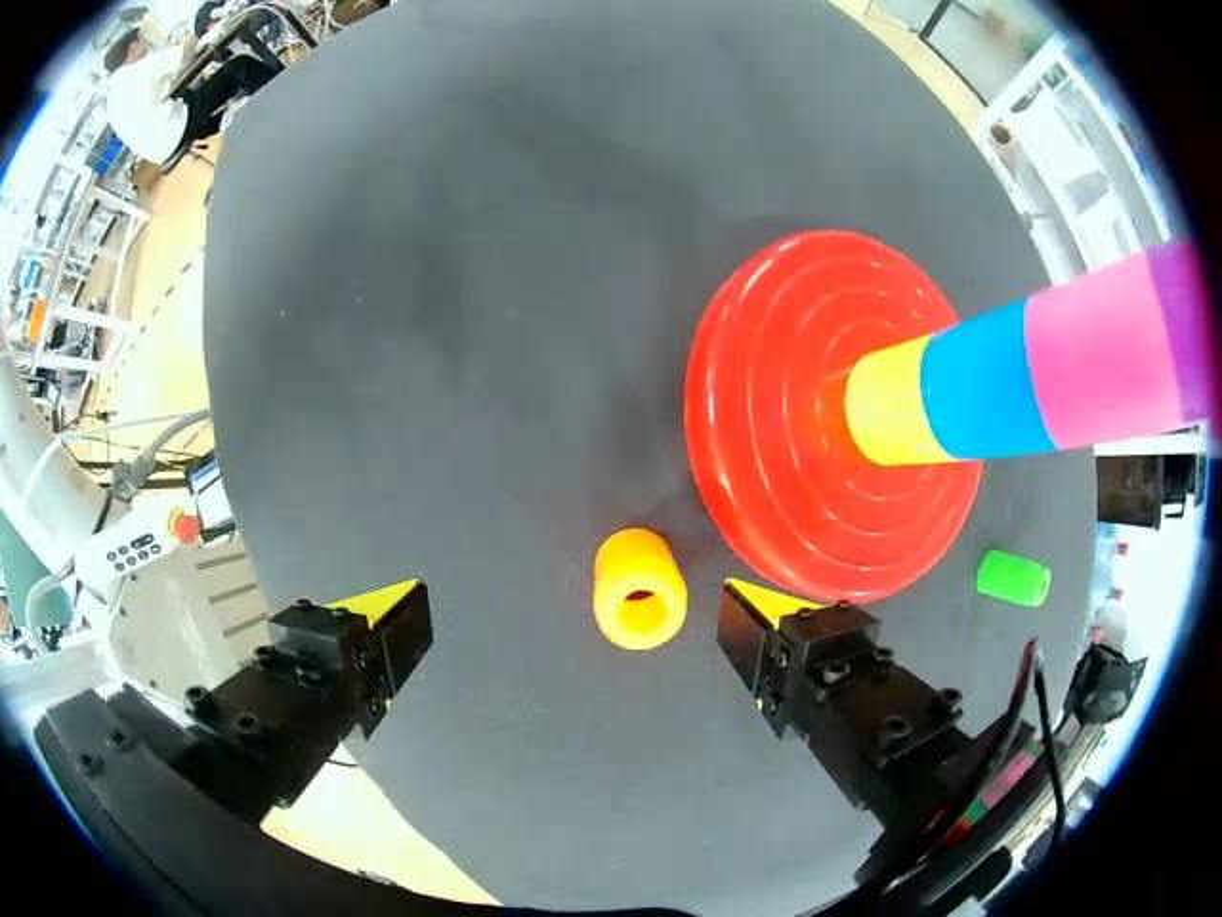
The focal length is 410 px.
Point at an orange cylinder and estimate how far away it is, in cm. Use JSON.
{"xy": [638, 587], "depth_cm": 10.9}
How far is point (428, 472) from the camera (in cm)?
16.8
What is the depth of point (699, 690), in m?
0.16
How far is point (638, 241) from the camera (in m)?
0.17
